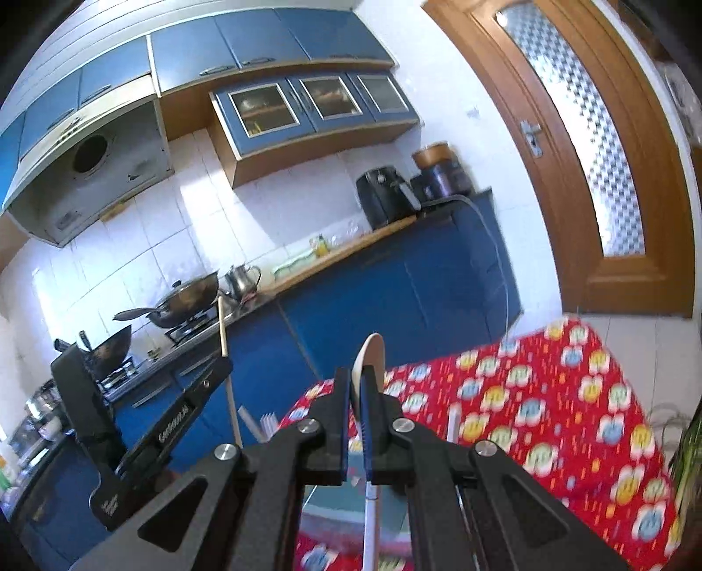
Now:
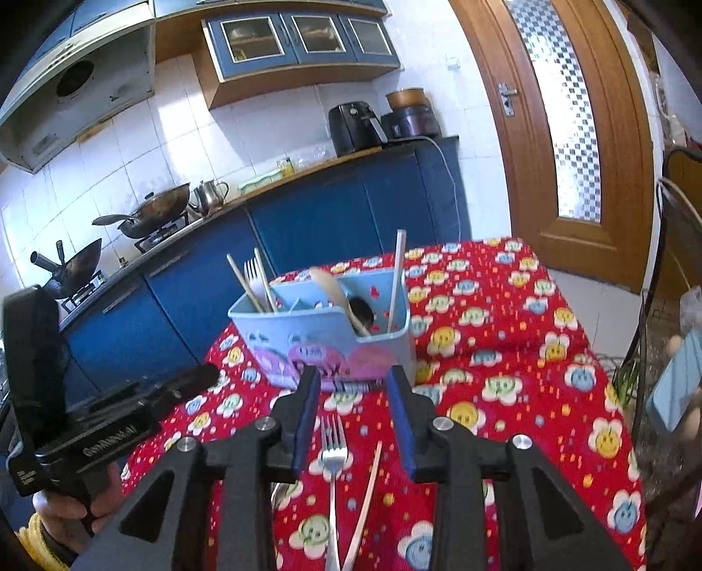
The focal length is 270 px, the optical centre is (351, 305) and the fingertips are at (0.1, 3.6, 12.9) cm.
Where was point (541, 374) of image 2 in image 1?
[608, 530]
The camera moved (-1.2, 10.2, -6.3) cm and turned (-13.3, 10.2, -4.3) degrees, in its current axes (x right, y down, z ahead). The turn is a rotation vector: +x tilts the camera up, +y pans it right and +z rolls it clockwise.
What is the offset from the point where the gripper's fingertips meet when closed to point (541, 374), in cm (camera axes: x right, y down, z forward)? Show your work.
Same point in image 1: (608, 530)
Lens distortion: too large to triangulate
Estimated depth ≈ 20.9 cm
Right of the camera ≈ 18.5 cm
Down from the camera ≈ 6.8 cm
Offset = (right, down, depth) - fingertips = (18.5, 6.8, 20.9) - (0.1, 3.6, 12.9) = (18.4, 3.2, 8.0) cm
Between the fingers? no
